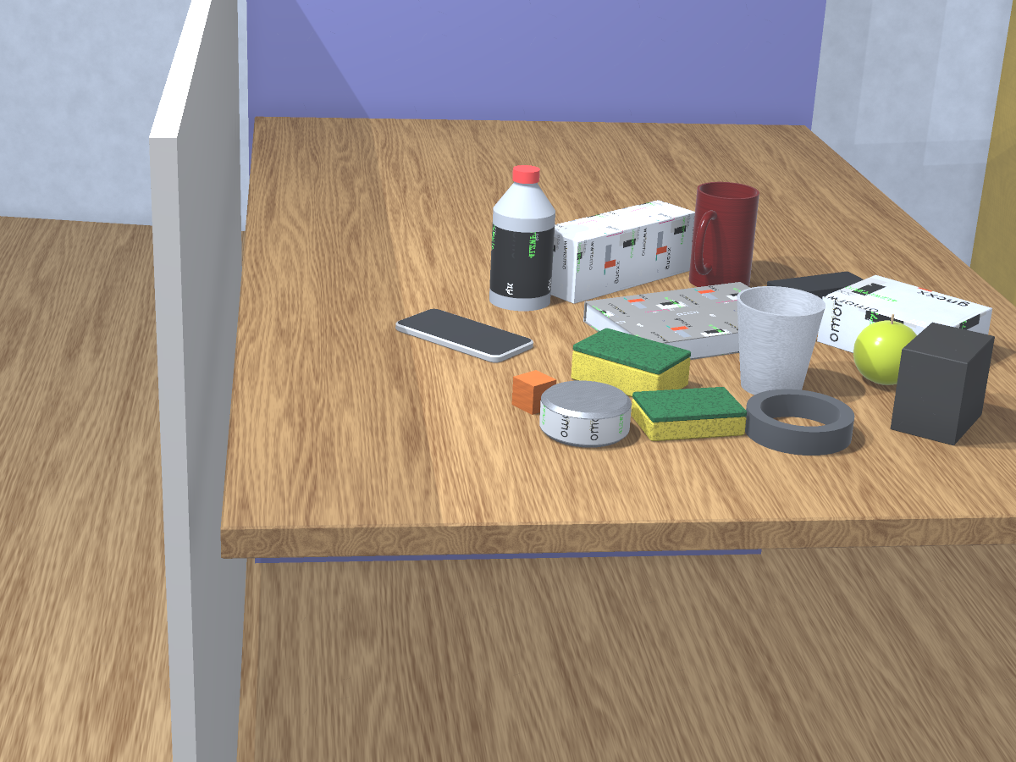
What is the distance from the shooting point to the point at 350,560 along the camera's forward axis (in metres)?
2.965

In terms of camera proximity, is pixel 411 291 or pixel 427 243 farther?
pixel 427 243

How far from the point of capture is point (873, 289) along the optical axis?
1.820 metres

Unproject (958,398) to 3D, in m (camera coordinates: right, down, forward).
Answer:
(0.423, 0.016, 1.554)

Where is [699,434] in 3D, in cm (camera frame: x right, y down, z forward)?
(18.0, 5.1, 155.7)

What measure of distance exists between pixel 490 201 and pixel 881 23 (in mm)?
2463

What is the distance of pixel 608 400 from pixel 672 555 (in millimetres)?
1540

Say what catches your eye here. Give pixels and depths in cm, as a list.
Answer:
- box [621, 250]: 191.7 cm

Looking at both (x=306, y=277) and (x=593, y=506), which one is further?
(x=306, y=277)

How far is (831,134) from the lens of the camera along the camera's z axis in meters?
4.511

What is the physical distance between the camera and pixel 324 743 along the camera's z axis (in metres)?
2.452

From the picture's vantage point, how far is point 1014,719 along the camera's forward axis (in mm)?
2596

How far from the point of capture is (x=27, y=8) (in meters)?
4.513

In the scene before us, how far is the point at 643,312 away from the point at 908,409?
0.337 meters

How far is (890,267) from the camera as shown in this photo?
207.0 cm

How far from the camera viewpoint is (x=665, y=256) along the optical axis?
197.8cm

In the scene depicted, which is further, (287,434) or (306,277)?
(306,277)

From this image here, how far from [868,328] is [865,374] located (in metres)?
0.047
